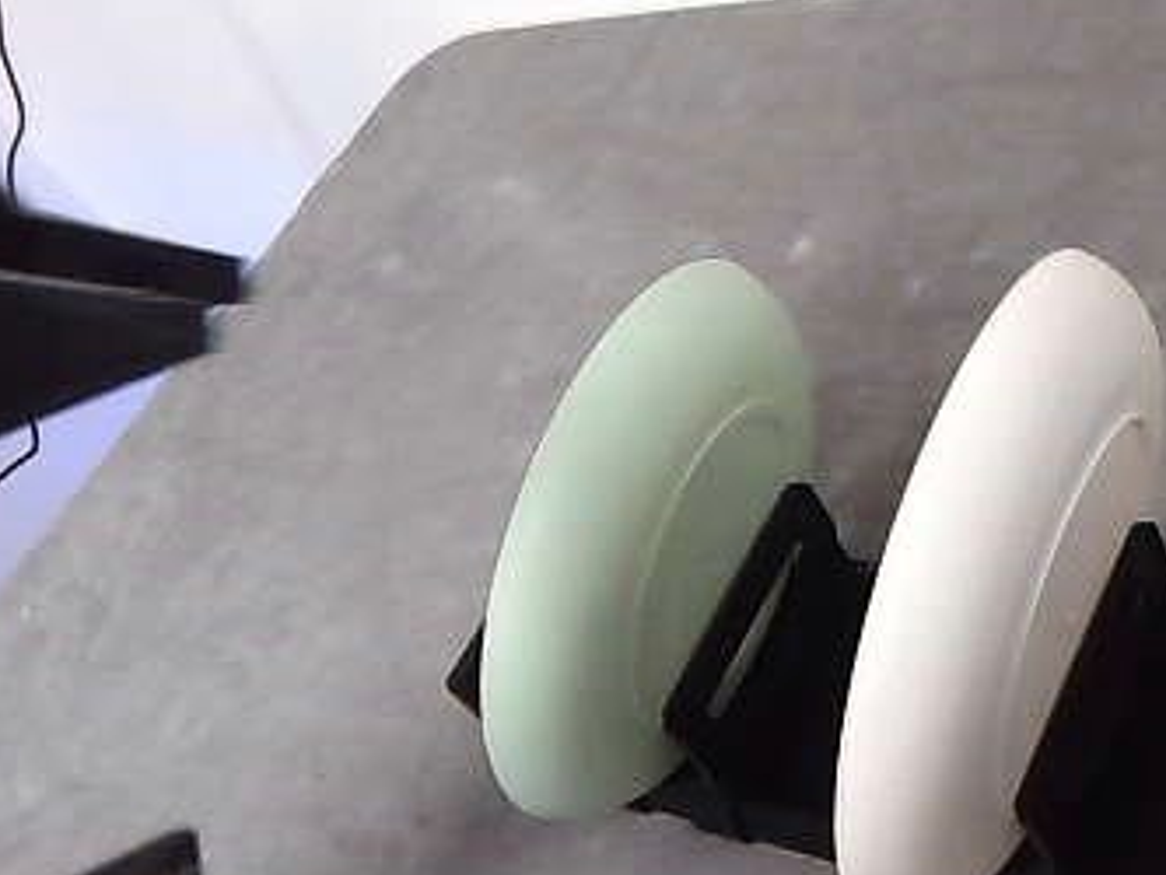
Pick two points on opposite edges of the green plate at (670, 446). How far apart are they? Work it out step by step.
Actual size ~ 18.2 cm
Edge pixels: (519, 807), (751, 278)
Size in pixels = sqrt((751 - 519)**2 + (807 - 278)**2) = 578 px
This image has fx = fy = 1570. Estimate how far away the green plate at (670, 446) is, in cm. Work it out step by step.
Distance = focal length * actual size / size in pixels = 1570 * 18.2 / 578 = 49.4 cm
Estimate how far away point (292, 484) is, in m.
0.86
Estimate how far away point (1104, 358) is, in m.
0.41
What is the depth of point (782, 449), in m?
0.55
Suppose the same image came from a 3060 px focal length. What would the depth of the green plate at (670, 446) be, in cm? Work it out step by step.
Distance = focal length * actual size / size in pixels = 3060 * 18.2 / 578 = 96.4 cm
